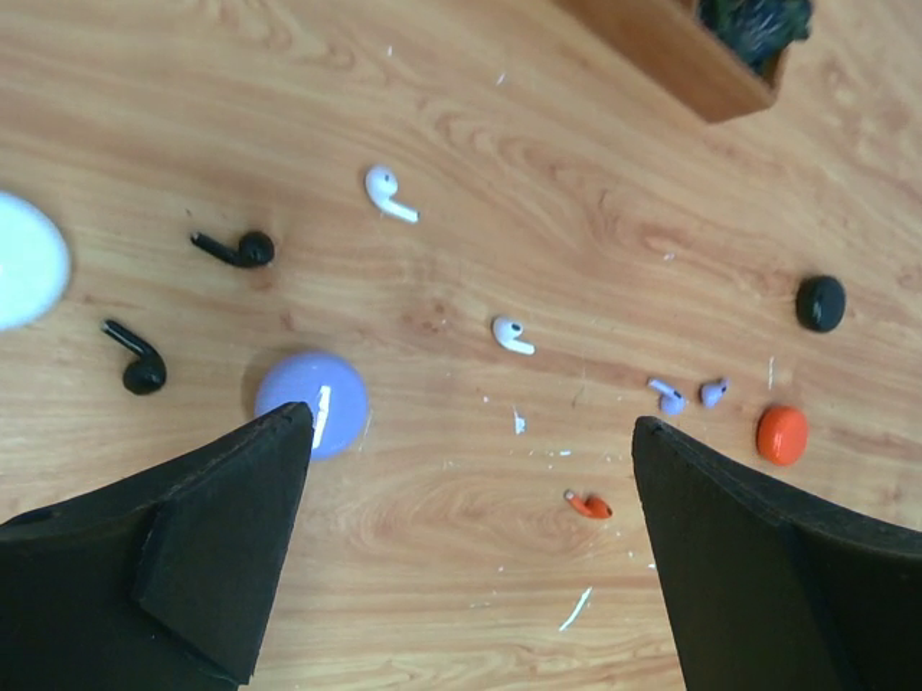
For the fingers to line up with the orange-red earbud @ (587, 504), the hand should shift 7.4 centimeters to the right.
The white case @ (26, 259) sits 16.7 centimeters from the gripper's fingertips.
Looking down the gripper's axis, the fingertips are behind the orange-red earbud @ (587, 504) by 7.5 centimeters.
